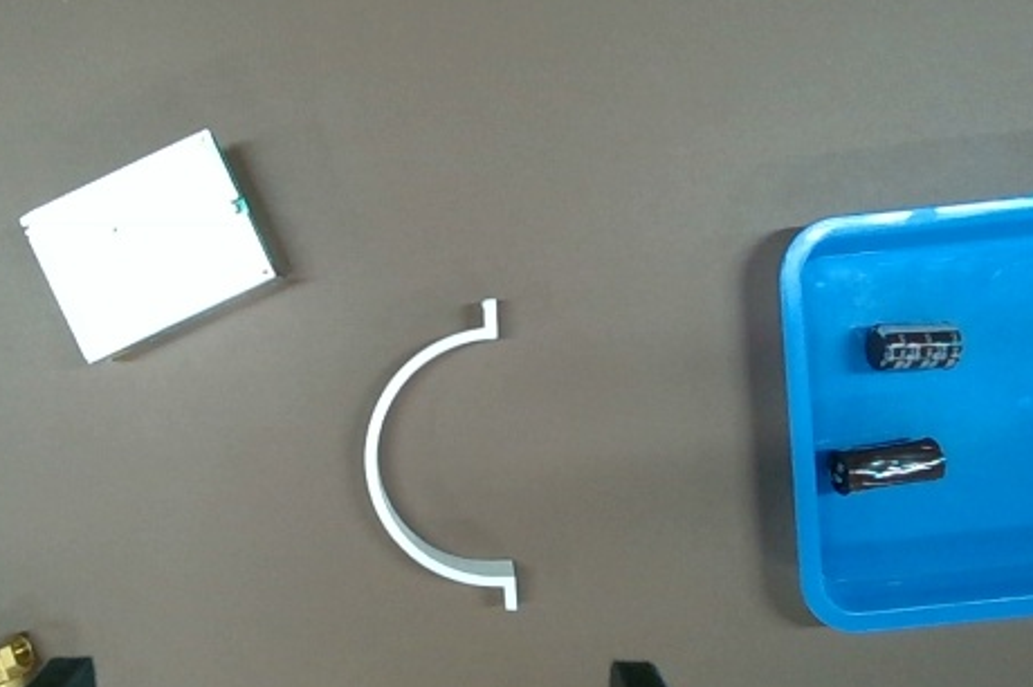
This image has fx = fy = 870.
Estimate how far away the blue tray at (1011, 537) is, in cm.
54.8
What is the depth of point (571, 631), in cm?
58.5
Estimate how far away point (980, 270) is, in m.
0.559
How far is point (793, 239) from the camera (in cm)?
56.1
